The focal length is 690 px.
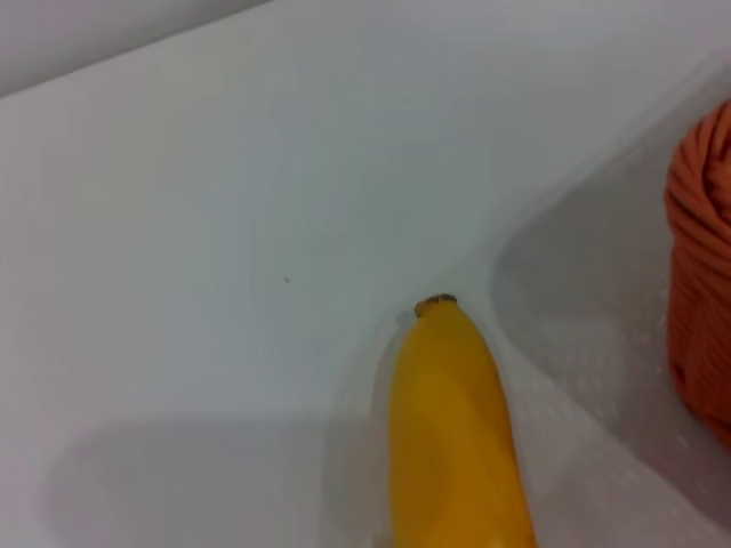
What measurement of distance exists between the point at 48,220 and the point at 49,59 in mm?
99

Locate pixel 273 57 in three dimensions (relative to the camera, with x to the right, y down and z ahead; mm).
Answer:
(-39, -103, 327)

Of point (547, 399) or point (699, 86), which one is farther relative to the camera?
point (699, 86)

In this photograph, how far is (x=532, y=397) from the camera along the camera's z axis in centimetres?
24.0

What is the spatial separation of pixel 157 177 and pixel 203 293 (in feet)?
0.20

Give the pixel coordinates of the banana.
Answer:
(457,434)

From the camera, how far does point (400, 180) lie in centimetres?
29.1

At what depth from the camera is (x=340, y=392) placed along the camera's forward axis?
238 millimetres

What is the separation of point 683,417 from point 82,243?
224mm

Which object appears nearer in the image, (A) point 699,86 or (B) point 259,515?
(B) point 259,515

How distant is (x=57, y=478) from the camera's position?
21.8cm

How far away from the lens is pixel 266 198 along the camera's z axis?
0.28 meters

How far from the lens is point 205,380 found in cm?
23.8

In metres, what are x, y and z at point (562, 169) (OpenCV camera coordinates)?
(0.087, -0.046, 0.299)

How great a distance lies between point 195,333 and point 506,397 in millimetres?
111

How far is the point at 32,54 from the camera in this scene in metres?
0.32

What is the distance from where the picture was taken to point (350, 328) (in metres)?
0.25
